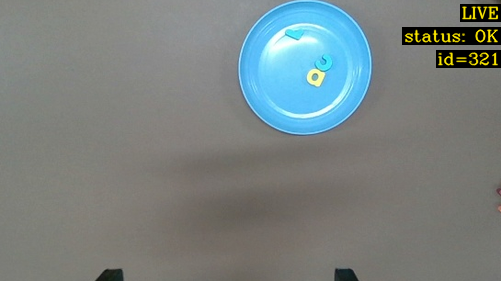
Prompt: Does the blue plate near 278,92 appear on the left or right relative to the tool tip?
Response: right

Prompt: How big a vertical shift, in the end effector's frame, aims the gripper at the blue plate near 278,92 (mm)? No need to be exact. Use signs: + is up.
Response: 104

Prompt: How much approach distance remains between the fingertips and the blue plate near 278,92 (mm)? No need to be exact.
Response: 397

